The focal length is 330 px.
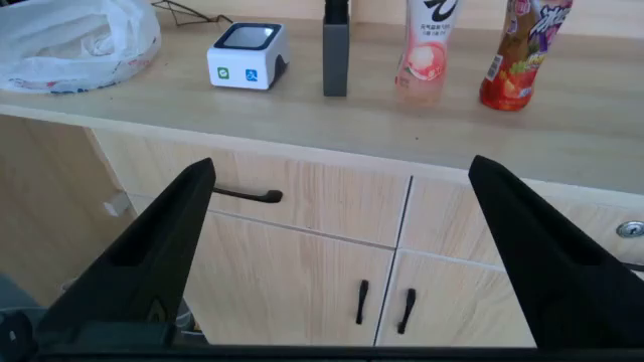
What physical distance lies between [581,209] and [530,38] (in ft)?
0.678

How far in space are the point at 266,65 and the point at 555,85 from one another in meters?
0.435

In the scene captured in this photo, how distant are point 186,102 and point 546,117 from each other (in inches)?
19.62

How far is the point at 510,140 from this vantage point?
397 millimetres

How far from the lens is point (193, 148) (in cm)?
43.7

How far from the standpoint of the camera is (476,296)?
1.614 feet

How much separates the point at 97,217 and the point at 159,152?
116.5cm

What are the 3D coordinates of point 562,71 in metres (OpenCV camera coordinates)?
(0.390, -0.173, 0.532)

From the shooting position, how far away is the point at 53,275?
1225 millimetres

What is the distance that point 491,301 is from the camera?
495 mm

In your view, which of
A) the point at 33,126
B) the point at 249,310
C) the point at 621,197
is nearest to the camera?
the point at 621,197

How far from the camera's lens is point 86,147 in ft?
4.169

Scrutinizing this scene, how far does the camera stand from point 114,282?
2.71 inches

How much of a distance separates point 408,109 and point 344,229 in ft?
0.617

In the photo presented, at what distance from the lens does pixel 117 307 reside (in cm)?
6.3

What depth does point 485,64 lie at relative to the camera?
56.4cm

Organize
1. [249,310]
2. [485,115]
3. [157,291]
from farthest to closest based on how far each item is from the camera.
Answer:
[249,310], [485,115], [157,291]

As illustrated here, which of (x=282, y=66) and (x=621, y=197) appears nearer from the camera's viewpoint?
(x=621, y=197)

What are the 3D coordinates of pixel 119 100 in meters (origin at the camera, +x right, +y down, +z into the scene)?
(-0.304, -0.118, 0.491)

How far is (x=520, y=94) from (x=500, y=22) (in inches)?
13.17

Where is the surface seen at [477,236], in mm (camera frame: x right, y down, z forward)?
(195, 73, 413)

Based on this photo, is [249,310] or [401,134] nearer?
[401,134]

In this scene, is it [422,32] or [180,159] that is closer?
[422,32]
